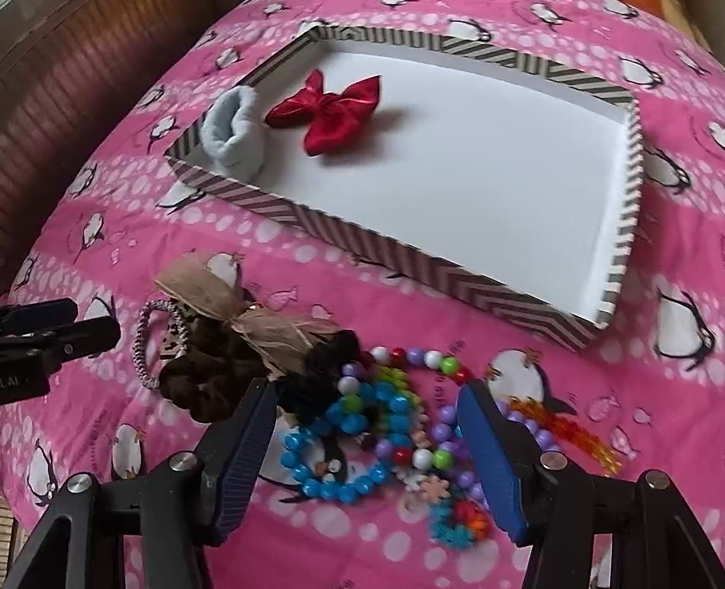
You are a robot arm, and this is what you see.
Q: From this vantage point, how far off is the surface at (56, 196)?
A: 43.1 centimeters.
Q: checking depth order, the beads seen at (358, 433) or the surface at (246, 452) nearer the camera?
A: The surface at (246, 452).
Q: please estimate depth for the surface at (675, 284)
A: 17.9 centimeters.
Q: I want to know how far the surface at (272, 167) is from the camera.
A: 27.5 centimeters.
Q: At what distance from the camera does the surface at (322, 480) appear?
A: 17.2 centimeters.
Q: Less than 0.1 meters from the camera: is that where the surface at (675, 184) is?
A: No.
